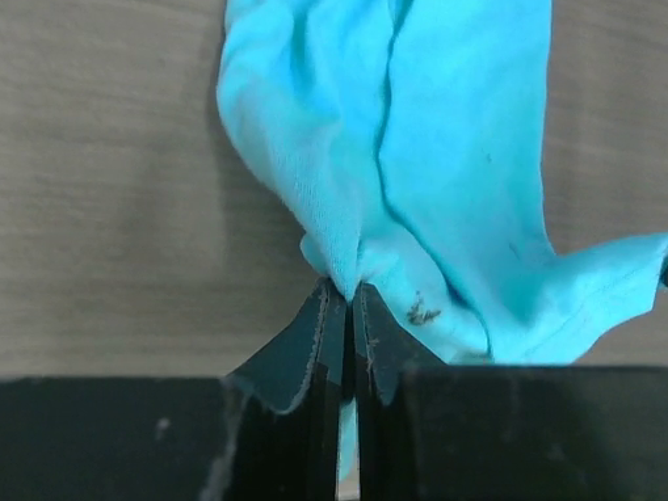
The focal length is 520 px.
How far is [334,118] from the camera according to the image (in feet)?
0.77

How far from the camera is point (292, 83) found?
0.769 feet

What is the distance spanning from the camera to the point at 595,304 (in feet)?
0.66

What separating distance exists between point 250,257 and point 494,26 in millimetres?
182

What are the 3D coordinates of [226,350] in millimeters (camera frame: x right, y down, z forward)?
(-48, 45, 236)

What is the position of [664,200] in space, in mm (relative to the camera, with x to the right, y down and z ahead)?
(223, -34, 334)

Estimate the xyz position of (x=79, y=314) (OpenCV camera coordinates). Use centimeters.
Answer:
(-10.4, 2.6, 21.6)

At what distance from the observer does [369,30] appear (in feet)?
0.82

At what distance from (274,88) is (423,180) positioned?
88 millimetres

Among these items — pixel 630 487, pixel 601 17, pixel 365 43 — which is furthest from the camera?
pixel 601 17

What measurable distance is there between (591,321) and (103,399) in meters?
0.20

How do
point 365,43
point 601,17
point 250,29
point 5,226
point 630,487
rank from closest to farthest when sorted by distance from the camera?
point 630,487 → point 5,226 → point 250,29 → point 365,43 → point 601,17

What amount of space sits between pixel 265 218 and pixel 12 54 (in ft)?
0.40

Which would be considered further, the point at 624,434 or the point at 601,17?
the point at 601,17

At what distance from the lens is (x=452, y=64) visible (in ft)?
0.87

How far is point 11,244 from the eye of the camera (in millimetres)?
208

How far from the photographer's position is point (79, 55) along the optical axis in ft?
0.71

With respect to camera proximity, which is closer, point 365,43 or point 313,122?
point 313,122

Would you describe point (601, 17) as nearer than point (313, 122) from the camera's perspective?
No

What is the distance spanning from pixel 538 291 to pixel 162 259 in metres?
0.16

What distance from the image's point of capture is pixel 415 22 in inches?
10.11

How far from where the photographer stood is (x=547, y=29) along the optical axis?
0.29m

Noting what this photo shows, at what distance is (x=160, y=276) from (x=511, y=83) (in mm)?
210
